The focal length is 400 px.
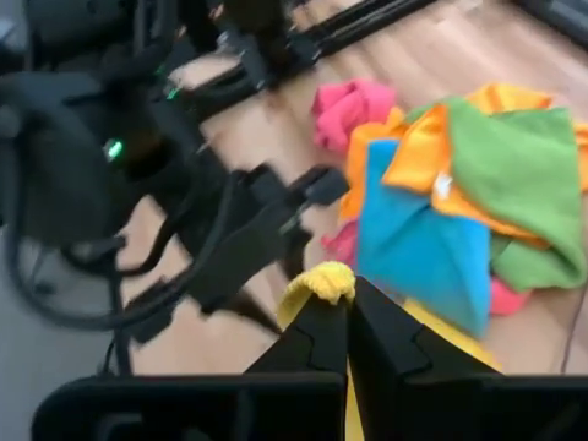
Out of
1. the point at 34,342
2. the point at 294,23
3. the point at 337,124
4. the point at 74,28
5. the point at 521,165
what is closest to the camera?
the point at 74,28

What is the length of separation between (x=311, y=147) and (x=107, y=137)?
1.407 ft

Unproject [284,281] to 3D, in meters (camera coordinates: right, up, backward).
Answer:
(-0.011, -0.075, -0.492)

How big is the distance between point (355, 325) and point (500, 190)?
37.9cm

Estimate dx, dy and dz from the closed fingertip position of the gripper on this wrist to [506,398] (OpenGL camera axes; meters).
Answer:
(0.003, 0.003, 0.074)

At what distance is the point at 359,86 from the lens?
0.56 metres

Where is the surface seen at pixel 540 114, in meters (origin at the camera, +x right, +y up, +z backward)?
(0.298, 0.128, -0.462)

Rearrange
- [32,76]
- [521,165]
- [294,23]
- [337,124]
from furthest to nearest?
[294,23]
[337,124]
[521,165]
[32,76]

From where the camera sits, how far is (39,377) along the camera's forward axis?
1525mm

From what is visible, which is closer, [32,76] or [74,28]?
[32,76]

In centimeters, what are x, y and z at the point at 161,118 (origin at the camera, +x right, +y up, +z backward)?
(-7.8, 6.0, -23.8)

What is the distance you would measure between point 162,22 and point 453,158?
1.010 feet

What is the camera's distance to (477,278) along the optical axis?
1.179 feet

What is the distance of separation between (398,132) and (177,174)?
0.33m

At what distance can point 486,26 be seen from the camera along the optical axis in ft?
2.05

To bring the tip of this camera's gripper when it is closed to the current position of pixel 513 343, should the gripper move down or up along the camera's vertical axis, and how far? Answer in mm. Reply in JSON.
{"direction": "down", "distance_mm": 102}

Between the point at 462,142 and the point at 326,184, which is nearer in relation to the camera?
the point at 326,184

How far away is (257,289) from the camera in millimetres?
497

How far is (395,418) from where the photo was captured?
0.208ft

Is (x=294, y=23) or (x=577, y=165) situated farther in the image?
(x=294, y=23)

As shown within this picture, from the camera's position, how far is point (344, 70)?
669 mm

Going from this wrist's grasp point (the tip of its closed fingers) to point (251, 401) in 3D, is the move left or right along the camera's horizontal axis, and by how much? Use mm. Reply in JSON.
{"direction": "left", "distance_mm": 19}

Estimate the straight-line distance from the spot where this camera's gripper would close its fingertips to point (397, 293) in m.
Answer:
0.35

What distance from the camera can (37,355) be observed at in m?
1.59

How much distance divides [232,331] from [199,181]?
0.908 ft

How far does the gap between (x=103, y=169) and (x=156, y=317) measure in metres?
0.11

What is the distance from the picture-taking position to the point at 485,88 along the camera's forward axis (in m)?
0.53
